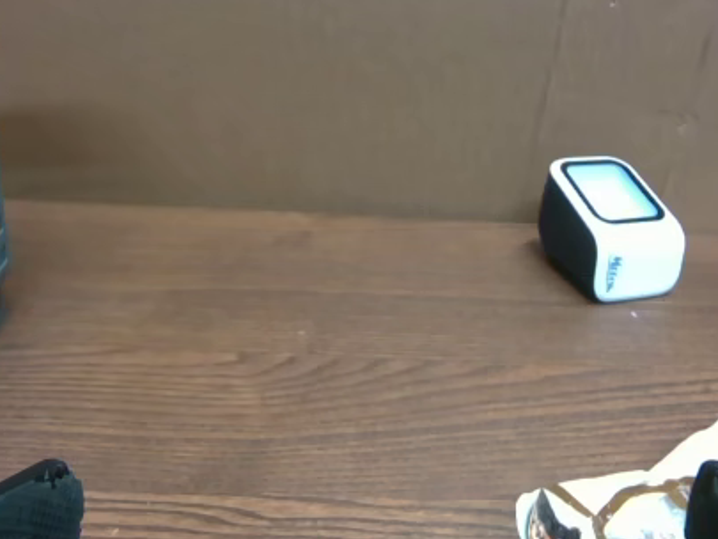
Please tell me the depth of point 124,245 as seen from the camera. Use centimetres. 54.0
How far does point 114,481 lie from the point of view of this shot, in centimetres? 30.2
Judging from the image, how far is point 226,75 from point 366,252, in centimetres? 22.7
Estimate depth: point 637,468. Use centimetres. 31.9
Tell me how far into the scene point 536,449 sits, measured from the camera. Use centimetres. 33.1
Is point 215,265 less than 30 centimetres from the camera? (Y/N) N
